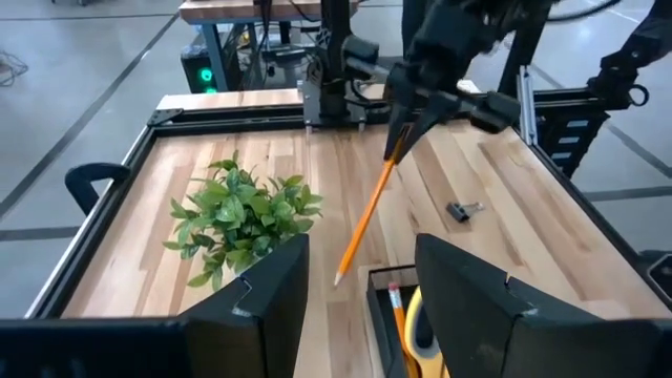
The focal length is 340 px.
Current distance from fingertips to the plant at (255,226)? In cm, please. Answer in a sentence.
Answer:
I estimate 27.6 cm.
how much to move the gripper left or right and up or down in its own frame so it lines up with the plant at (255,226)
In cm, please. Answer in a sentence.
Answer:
Shift 10.0 cm left and 10.5 cm down.
